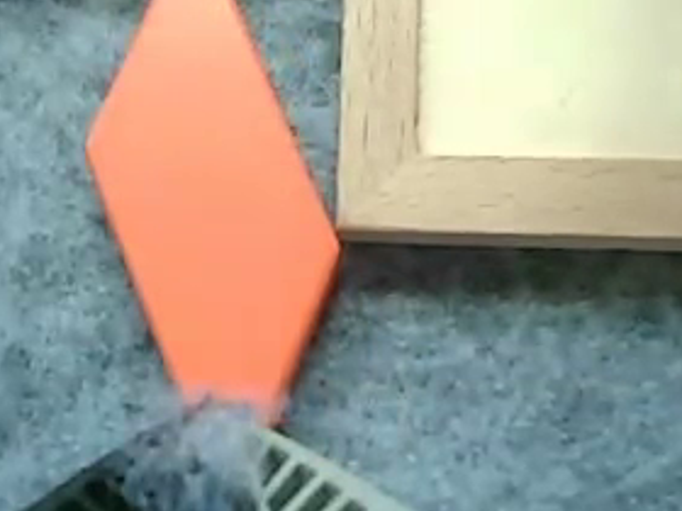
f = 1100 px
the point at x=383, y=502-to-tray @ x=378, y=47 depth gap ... 28 millimeters.
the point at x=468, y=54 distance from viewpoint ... 145 millimeters.
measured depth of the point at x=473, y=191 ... 134 millimeters.
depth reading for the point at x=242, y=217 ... 132 millimeters.
